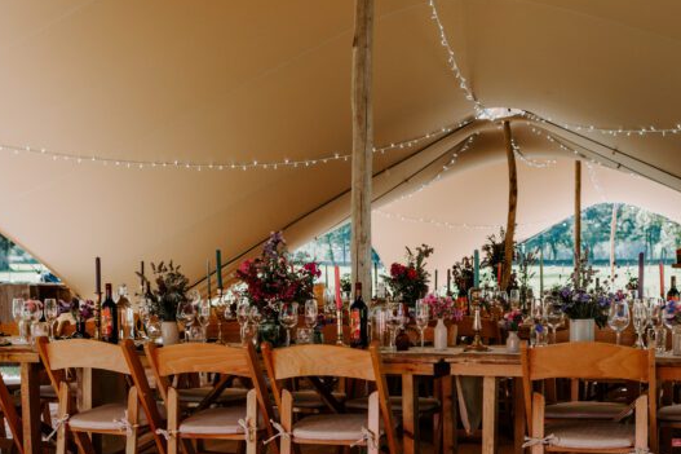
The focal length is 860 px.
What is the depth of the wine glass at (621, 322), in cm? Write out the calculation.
Edge pixels: (623, 296), (616, 342)
Actual size ≈ 21.0 cm
Apparent size = sqrt((623 - 616)^2 + (342 - 296)^2) = 47 px
Distance from the camera = focal length * actual size / apparent size = 860 * 21.0 / 47 = 384.3 cm
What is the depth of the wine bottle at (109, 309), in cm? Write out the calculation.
Edge pixels: (107, 283), (110, 342)
Actual size ≈ 31.5 cm
Apparent size = sqrt((110 - 107)^2 + (342 - 283)^2) = 59 px
Distance from the camera = focal length * actual size / apparent size = 860 * 31.5 / 59 = 459.2 cm
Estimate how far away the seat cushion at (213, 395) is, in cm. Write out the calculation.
Edge pixels: (179, 397), (246, 395)
Actual size ≈ 36.4 cm
Apparent size = sqrt((246 - 179)^2 + (397 - 395)^2) = 67 px
Distance from the camera = focal length * actual size / apparent size = 860 * 36.4 / 67 = 467.2 cm
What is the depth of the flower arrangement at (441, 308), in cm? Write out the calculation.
Edge pixels: (422, 306), (467, 309)
Actual size ≈ 22.3 cm
Apparent size = sqrt((467 - 422)^2 + (309 - 306)^2) = 45 px
Distance from the camera = focal length * actual size / apparent size = 860 * 22.3 / 45 = 426.2 cm
